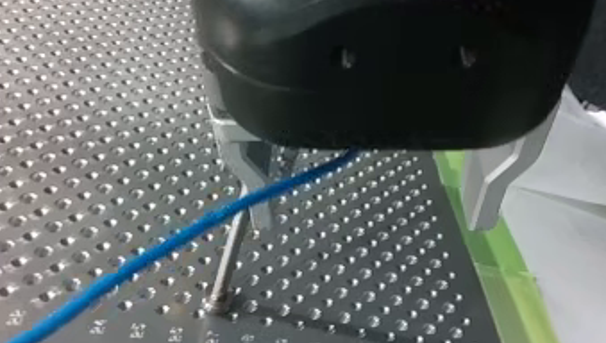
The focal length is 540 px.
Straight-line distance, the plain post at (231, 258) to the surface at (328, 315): 3.2 inches.
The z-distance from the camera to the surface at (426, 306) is 14.5 inches.
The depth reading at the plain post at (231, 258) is 11.6 inches.
